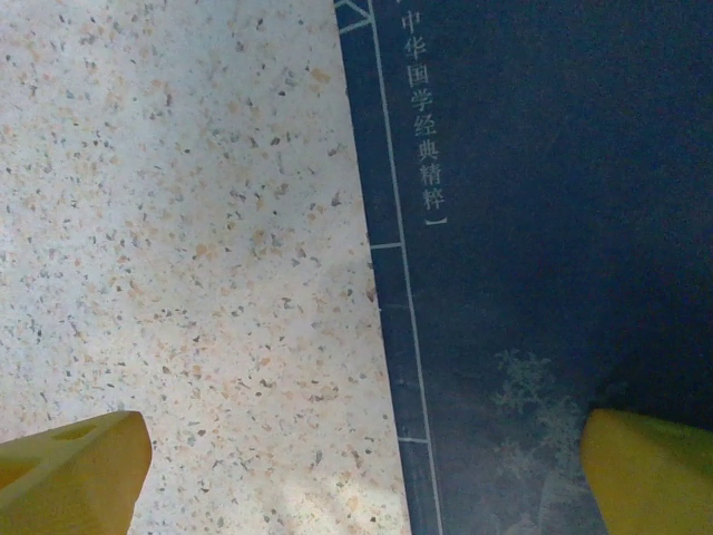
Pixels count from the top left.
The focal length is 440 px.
**Question:** How far away from the viewer does the point at (354,350) sit? Tell me briefly.
**Answer:** About 120 mm.

**Question:** The point at (305,402) nearer to the lens than the point at (586,157)?
**Answer:** nope

**Question:** Depth order question: does the point at (281,479) come after the point at (26,464) going away from the camera?
**Answer:** yep

